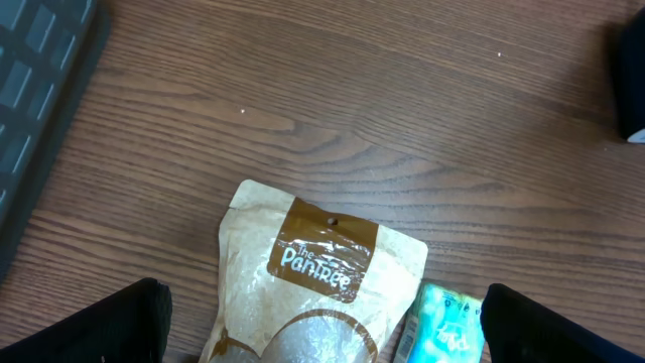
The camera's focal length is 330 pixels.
The distance between the lens and the surface at (566, 145) is 29.4 cm.
The distance between the lens and the surface at (335, 131) is 27.5 cm.
The distance between the lens and the surface at (576, 222) is 28.3 cm.
The distance between the lens and the surface at (249, 324) is 21.1 cm.
The distance between the lens and the surface at (49, 335) is 6.1 cm.
The distance between the lens and the surface at (508, 201) is 28.0 cm.
The vector from the surface at (335, 131) to the surface at (362, 118) has a length of 2.6 cm.
